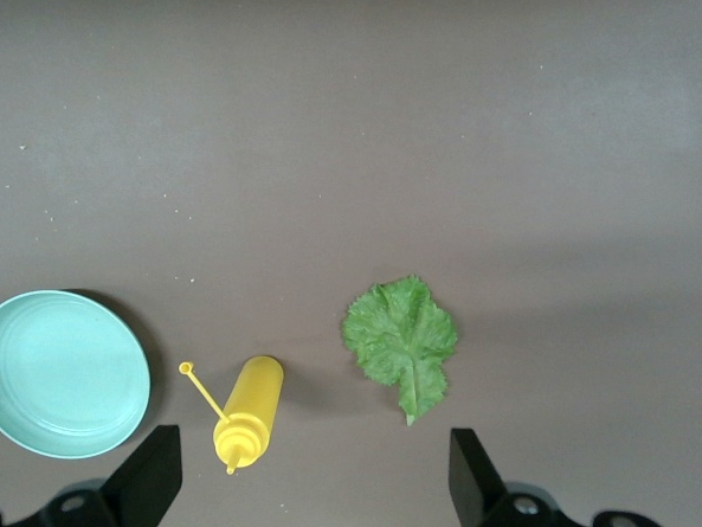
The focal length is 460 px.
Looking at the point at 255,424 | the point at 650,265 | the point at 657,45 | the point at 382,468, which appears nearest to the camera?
the point at 255,424

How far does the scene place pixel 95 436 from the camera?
525mm

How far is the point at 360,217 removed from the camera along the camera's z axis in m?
0.492

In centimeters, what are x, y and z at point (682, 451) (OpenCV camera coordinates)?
(39.3, 22.3, 53.5)

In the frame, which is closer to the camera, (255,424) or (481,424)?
(255,424)

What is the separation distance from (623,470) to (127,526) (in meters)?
0.601

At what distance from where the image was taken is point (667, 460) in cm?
53.7

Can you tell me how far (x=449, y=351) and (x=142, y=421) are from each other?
367mm

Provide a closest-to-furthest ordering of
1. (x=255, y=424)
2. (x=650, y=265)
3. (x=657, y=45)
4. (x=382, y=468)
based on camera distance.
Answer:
(x=255, y=424), (x=657, y=45), (x=650, y=265), (x=382, y=468)

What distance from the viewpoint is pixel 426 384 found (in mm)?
509

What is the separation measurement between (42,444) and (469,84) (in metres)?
0.619

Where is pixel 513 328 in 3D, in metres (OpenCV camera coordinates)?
(0.182, 0.073, 0.512)

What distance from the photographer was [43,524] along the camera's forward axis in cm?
9.7

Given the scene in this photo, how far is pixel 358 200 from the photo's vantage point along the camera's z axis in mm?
489

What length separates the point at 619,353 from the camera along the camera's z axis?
1.689 ft

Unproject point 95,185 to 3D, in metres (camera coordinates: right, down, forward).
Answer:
(-0.274, -0.084, 0.489)

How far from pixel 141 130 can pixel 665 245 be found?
0.574 metres

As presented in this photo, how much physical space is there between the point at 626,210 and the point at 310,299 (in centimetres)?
35.4

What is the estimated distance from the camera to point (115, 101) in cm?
47.4

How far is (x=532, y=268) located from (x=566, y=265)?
1.48 inches

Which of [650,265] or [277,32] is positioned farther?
[650,265]

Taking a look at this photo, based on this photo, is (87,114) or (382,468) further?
(382,468)

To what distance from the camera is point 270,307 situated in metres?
0.510
